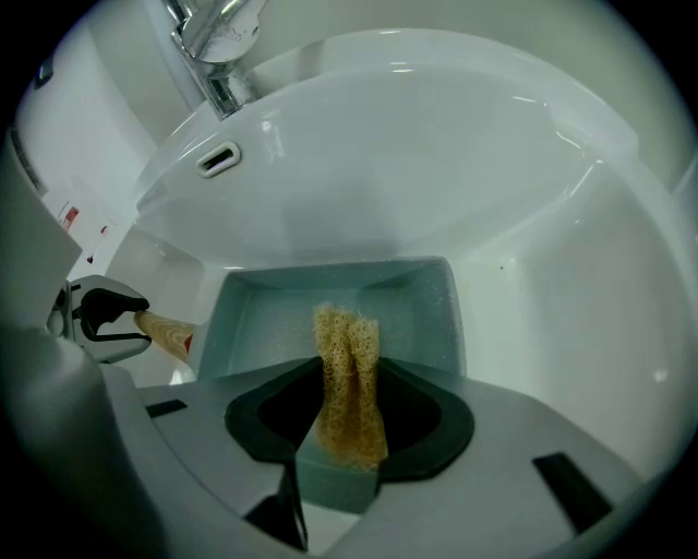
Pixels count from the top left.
What's the depth of the sponge located at (x=347, y=339) in this frame in cm? Reply in plain English.
The depth is 10.1 centimeters.
What's the depth of the spot at pixel (x=419, y=349) in this frame in cm? Reply in plain English.
The depth is 10.6 centimeters.
What's the depth of the spot at pixel (x=494, y=246) in this frame in cm? Reply in plain English.
The depth is 10.5 centimeters.
What's the depth of the spot at pixel (x=488, y=321) in this frame in cm? Reply in plain English.
The depth is 10.5 centimeters.
